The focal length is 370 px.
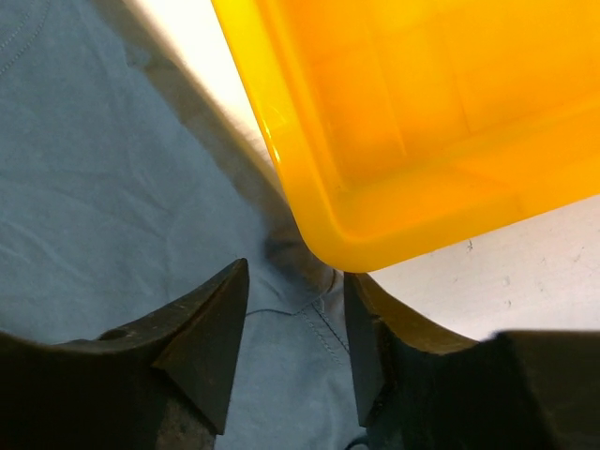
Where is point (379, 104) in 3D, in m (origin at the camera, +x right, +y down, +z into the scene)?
(0.031, -0.052, 0.161)

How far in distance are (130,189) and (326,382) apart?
0.135 metres

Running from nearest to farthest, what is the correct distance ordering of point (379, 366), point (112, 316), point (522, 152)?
point (379, 366) < point (522, 152) < point (112, 316)

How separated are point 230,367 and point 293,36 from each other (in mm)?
131

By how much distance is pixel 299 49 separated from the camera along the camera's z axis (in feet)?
0.511

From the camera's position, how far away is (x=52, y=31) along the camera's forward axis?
155 mm

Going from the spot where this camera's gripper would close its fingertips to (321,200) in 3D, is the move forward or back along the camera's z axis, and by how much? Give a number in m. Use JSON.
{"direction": "back", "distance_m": 0.037}

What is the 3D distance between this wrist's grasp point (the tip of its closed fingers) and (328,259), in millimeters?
36

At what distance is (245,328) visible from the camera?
185 millimetres

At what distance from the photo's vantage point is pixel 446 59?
0.511 ft

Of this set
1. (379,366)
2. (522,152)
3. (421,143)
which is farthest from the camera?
(421,143)

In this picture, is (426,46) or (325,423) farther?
(325,423)

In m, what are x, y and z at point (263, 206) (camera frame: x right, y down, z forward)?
(-0.020, -0.008, 0.170)

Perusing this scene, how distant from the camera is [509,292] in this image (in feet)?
0.595

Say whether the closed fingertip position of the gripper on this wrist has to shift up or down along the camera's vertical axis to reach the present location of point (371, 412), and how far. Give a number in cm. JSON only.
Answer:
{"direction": "down", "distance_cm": 2.1}

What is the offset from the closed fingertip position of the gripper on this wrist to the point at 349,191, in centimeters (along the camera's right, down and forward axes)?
(2.4, -3.3, 1.9)

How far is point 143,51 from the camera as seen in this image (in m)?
0.156

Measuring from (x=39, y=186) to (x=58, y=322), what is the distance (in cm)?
7.0

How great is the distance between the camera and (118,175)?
16.9 centimetres

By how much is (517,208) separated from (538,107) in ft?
0.254

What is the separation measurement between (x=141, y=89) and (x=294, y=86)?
0.223ft

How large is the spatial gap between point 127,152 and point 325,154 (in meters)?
0.090

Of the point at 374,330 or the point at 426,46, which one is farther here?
the point at 426,46

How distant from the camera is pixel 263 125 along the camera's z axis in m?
0.106

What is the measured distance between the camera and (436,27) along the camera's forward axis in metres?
0.153

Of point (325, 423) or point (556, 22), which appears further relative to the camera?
point (325, 423)

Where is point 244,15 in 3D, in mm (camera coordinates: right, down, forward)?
(-17, -57, 100)
